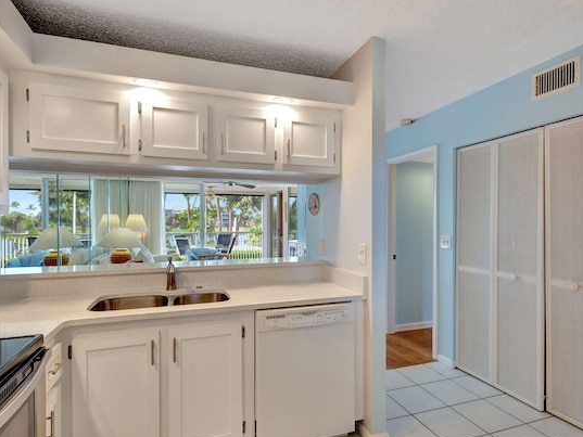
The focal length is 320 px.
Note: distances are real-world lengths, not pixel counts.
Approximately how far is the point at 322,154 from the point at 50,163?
1722mm

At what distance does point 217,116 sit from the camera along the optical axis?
2.10 meters

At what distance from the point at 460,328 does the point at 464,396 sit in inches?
24.6

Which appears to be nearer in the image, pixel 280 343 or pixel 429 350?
pixel 280 343

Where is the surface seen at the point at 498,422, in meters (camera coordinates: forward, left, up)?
(2.21, -1.43, -1.41)

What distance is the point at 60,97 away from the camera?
180cm

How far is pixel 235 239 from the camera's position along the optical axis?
24.3 ft

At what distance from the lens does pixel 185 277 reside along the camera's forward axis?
7.39 ft

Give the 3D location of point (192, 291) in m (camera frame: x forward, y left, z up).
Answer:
(2.16, 0.66, -0.49)

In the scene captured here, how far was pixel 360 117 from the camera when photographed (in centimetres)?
217

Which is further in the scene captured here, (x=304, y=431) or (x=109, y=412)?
(x=304, y=431)

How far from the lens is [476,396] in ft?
8.34

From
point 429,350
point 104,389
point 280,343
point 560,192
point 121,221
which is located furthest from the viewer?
point 121,221

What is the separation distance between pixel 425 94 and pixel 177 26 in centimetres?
210

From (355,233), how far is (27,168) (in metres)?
2.11

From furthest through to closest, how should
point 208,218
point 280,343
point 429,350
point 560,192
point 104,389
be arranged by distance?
1. point 208,218
2. point 429,350
3. point 560,192
4. point 280,343
5. point 104,389

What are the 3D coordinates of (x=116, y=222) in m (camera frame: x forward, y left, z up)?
(4.83, 2.61, -0.07)

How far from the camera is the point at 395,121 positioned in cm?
362

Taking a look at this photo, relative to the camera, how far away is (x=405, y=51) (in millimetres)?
2221

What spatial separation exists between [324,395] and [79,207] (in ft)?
15.9

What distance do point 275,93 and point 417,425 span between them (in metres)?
2.42

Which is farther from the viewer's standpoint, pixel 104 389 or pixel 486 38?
pixel 486 38

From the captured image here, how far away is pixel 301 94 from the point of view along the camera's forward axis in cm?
217
